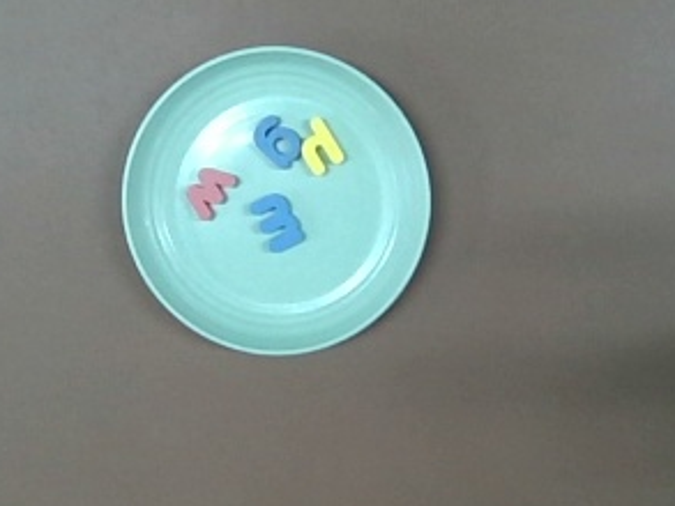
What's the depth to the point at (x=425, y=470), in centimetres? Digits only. 62.8
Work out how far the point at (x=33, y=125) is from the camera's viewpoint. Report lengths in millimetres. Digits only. 597
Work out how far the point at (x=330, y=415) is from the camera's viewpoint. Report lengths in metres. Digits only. 0.623
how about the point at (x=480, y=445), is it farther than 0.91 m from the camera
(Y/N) N
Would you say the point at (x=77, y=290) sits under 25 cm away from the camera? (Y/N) N
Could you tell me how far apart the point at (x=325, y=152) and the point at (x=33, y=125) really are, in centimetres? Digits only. 19.7
